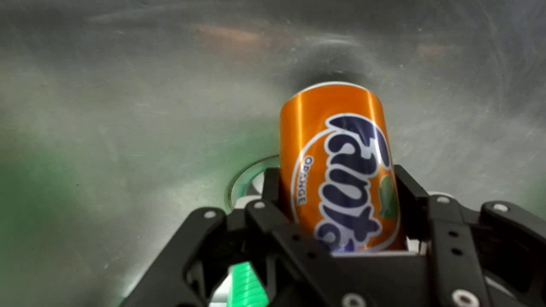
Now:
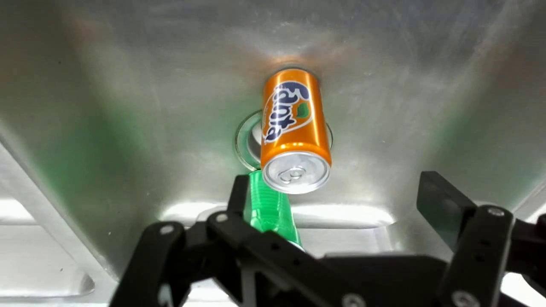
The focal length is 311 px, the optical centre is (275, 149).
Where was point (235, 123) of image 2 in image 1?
[228, 175]
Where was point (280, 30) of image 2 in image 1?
[303, 47]
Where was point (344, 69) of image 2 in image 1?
[395, 104]
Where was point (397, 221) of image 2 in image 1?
hidden
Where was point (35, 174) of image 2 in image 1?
out of view
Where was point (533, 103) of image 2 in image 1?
out of view
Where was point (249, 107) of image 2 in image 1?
[249, 154]
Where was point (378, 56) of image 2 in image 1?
[449, 88]
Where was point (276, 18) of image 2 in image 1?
[298, 27]
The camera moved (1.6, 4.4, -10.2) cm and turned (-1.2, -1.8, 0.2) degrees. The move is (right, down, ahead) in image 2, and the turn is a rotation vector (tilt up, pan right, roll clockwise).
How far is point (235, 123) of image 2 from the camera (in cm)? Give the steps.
In image 1: (228, 175)
Lens distortion: small
Without the rotation = (228, 175) rotated by (1.2, 1.8, -0.2) degrees = (238, 169)
Disparity in y = 169 - 123 = 46 px
Pixels from centre = 169 - 149 = 20 px
Depth = (focal length * move down - pixels from centre * move ahead) / disparity = (311 * 4.4 - 20 * (-10.2)) / 46 = (1368.4 - (-204)) / 46 = 1572.4 / 46 = 34.2 cm
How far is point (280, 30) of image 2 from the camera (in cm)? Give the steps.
In image 1: (303, 47)
Lens distortion: small
Without the rotation = (303, 47) rotated by (1.2, 1.8, -0.2) degrees = (313, 39)
Disparity in x = 313 - 280 = 33 px
Pixels from centre = 313 - 275 = 38 px
Depth = (focal length * move right - pixels from centre * move ahead) / disparity = (311 * 1.6 - 38 * (-10.2)) / 33 = (497.6 - (-387.6)) / 33 = 885.2 / 33 = 26.8 cm
